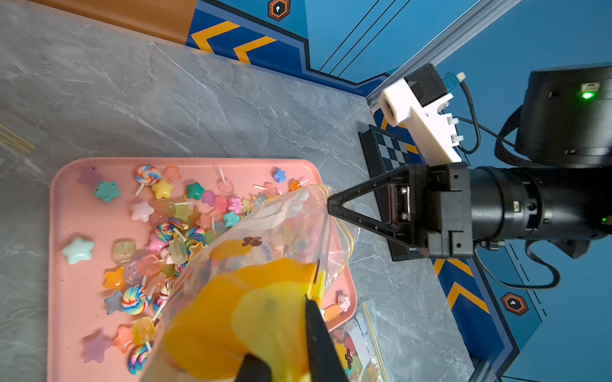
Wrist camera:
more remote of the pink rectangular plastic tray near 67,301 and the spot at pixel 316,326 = pink rectangular plastic tray near 67,301
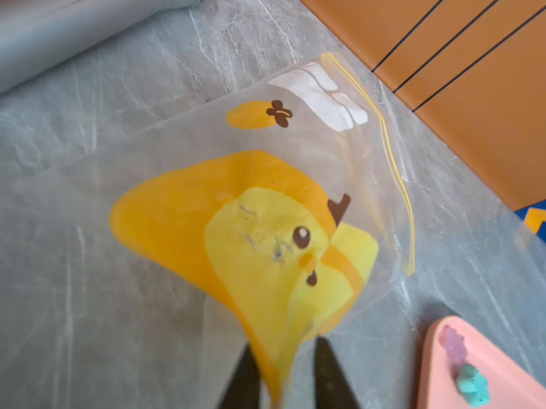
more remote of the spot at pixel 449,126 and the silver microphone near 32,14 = spot at pixel 449,126
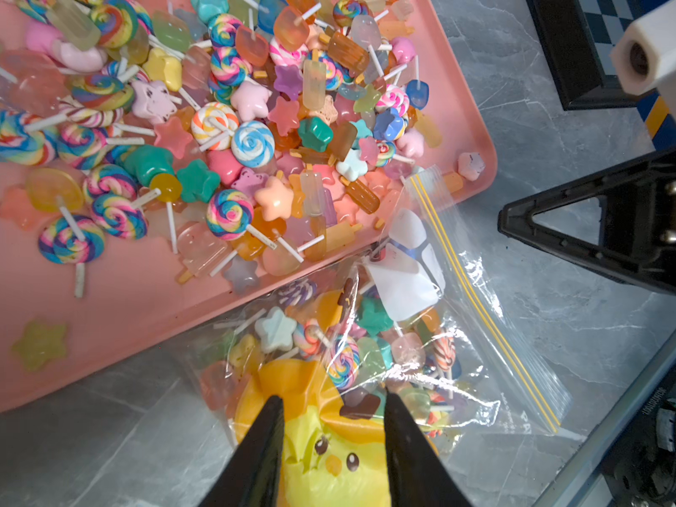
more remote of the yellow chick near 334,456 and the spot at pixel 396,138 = spot at pixel 396,138
